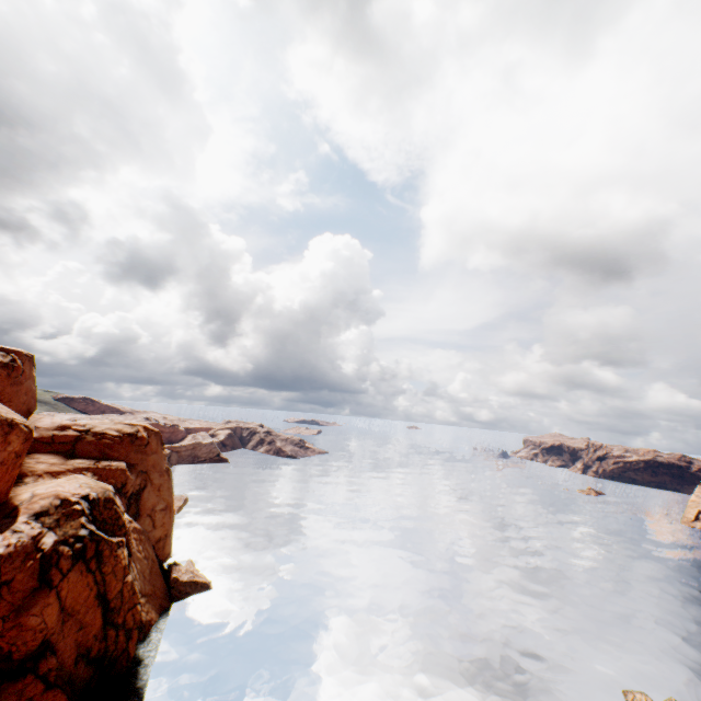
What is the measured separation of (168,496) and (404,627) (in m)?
37.7

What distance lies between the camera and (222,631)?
37.9 meters

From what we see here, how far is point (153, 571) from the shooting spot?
42.2 metres

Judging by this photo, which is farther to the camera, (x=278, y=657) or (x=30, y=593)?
(x=278, y=657)

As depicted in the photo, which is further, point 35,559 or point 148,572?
point 148,572

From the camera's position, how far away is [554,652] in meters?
39.0

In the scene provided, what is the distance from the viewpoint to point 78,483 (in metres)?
33.2

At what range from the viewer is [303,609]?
43000 mm

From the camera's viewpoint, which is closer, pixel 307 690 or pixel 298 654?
pixel 307 690

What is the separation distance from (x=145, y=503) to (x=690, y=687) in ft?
216

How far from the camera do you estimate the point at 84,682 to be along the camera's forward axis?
27391 mm

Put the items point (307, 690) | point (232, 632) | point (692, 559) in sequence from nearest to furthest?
point (307, 690), point (232, 632), point (692, 559)

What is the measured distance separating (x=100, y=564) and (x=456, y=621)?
39791 mm

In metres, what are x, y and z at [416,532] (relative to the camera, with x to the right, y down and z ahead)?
(13.58, 37.36, 71.81)

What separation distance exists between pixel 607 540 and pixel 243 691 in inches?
3192

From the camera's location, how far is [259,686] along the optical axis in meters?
31.3

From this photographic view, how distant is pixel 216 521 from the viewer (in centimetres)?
6875

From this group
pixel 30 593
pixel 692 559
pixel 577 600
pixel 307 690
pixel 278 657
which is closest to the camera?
pixel 30 593

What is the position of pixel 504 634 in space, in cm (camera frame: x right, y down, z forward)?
(1817, 3355, 4138)

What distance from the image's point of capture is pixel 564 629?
4338 cm

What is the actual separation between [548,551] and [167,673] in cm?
6635

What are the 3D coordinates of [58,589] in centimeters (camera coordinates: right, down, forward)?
(-2117, 1736, 2542)

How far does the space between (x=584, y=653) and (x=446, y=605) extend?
50.2 ft
